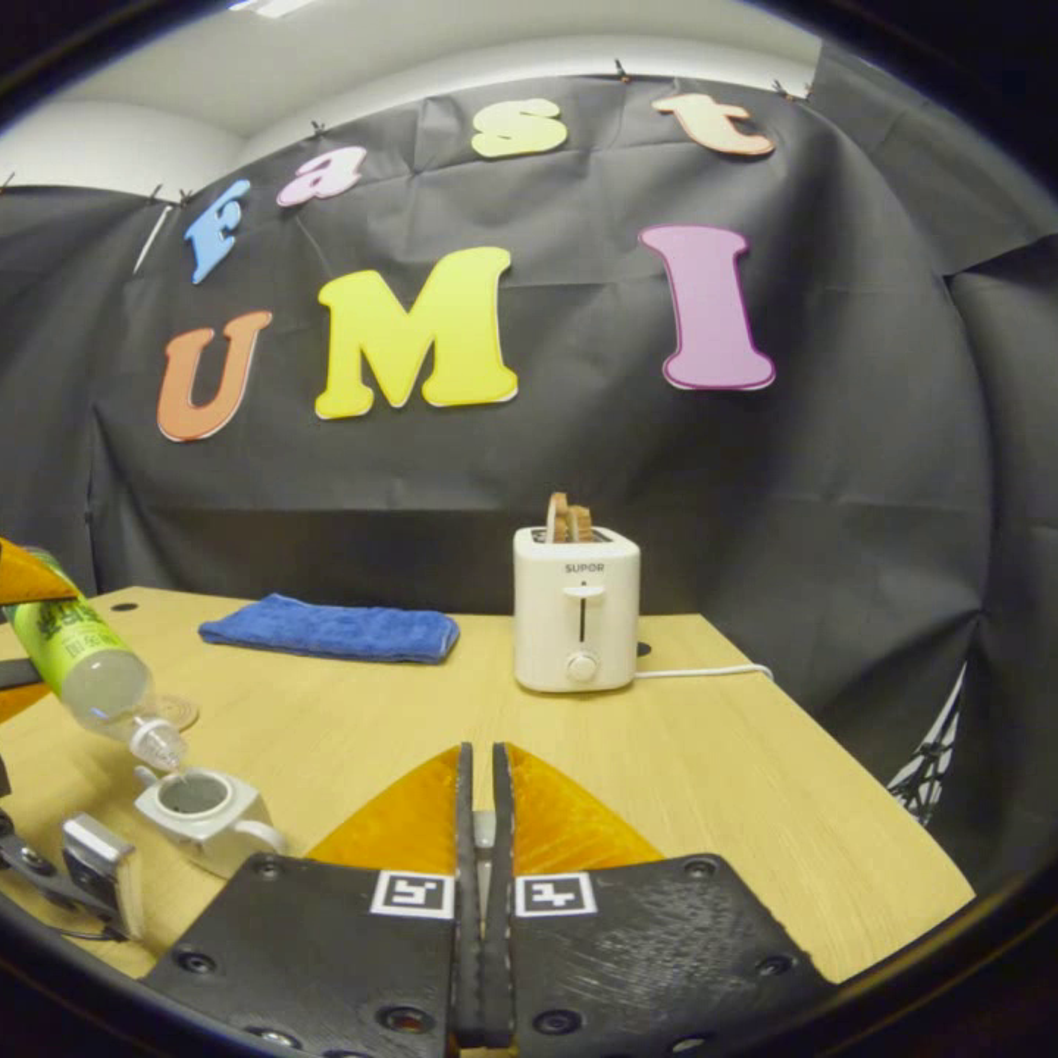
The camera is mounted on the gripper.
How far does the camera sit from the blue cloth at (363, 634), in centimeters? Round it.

56 cm

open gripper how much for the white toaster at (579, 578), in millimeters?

118 mm

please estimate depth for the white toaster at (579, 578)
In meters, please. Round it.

0.42 m

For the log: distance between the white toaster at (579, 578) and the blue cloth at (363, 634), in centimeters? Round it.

29 cm

